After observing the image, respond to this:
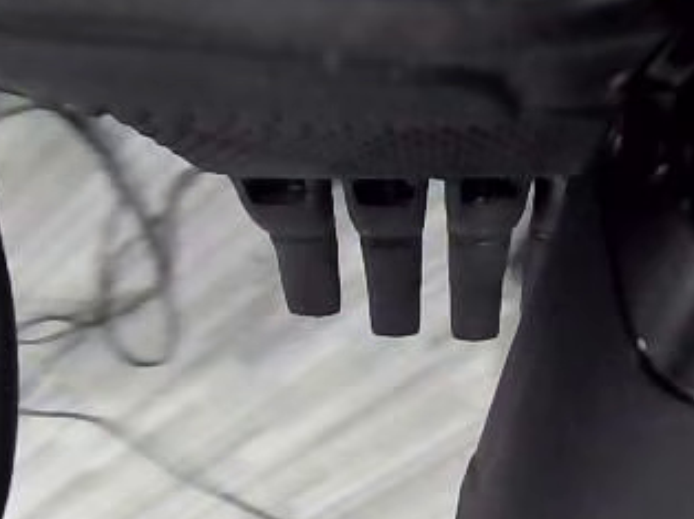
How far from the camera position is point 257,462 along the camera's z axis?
1052 mm

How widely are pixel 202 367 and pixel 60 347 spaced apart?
216 millimetres

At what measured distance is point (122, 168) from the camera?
956mm

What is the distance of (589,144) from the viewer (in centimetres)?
6.4

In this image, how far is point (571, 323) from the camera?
0.062 m

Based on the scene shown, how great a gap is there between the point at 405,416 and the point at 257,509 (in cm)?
32.4

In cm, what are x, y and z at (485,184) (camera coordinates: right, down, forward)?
(2.4, -1.3, 11.9)

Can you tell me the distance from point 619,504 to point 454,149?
4.1cm

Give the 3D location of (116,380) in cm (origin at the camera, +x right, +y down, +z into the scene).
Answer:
(-33.7, 18.6, 107.9)

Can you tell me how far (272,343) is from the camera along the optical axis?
38.12 inches

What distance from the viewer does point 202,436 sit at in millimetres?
1067

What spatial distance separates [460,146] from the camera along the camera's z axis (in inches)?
2.85

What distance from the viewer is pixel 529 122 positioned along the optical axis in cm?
6.2

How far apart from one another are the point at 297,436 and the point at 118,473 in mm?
332

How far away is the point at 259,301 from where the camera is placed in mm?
954

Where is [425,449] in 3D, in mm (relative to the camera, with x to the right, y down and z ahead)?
(106, 270, 934)

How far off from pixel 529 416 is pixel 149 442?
1.116 m
